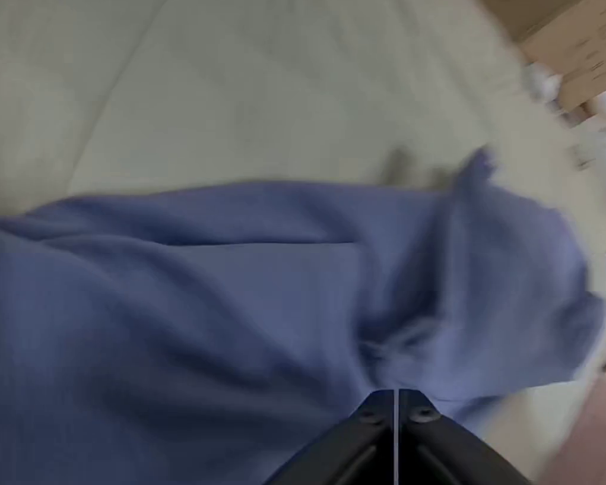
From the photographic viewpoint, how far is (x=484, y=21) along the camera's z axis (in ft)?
1.652

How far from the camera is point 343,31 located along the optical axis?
0.221 metres

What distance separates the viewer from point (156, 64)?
14.2 cm

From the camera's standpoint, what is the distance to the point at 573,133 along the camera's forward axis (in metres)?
0.556

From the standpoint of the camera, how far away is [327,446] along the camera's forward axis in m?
0.074

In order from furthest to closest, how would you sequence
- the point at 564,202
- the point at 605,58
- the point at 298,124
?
the point at 605,58
the point at 564,202
the point at 298,124

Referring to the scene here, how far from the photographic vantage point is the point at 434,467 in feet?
0.202

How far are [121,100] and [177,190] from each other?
0.051 m

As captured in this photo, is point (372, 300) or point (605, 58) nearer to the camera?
point (372, 300)

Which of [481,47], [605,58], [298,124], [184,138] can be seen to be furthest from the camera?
[605,58]

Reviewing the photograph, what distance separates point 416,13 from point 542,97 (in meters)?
0.335

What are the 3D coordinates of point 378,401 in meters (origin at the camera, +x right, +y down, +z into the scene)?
(0.021, 0.049, 0.094)

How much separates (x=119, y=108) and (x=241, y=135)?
0.186 feet

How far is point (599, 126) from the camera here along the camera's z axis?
0.555m

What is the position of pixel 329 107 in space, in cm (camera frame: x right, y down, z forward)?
(1.2, -7.6, 18.3)

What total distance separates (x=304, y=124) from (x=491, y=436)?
0.690 ft

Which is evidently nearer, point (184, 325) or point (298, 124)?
point (184, 325)

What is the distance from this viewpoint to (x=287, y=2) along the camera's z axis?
0.205 m

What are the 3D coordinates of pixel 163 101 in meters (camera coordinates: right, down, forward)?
(-0.065, -0.061, 0.138)

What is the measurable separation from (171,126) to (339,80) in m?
0.111

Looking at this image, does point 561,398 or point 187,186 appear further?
point 561,398

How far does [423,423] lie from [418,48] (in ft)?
1.035

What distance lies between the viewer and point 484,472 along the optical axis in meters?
0.052
